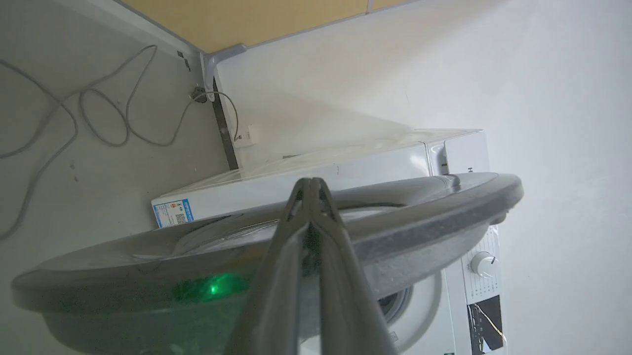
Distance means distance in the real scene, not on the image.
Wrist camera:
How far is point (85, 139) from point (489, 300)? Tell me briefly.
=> Close to 99.2 centimeters.
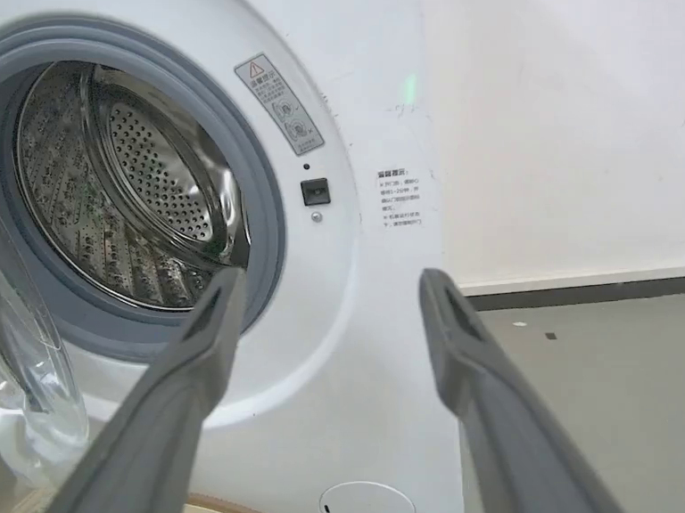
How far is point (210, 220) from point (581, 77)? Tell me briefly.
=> Close to 67.7 centimeters.
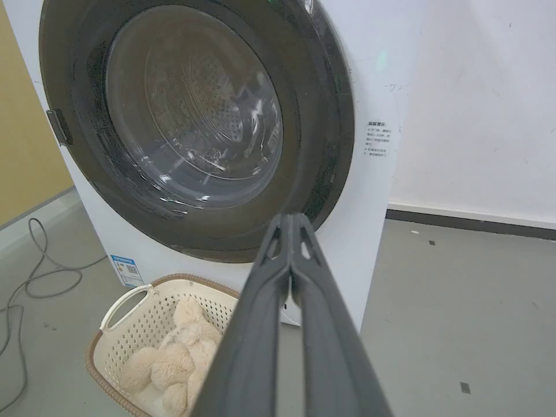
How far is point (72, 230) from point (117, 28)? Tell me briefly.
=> Close to 89.6 centimeters.
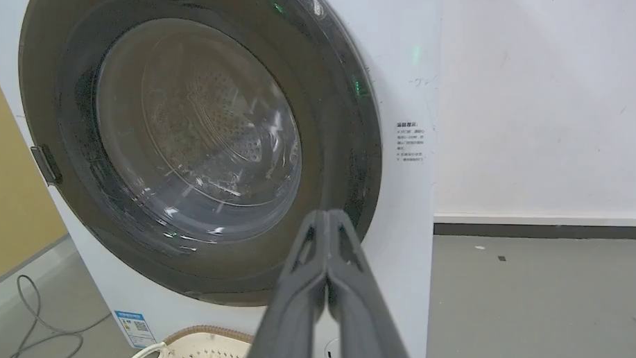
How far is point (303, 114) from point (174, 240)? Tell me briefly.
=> Close to 29.6 centimeters.
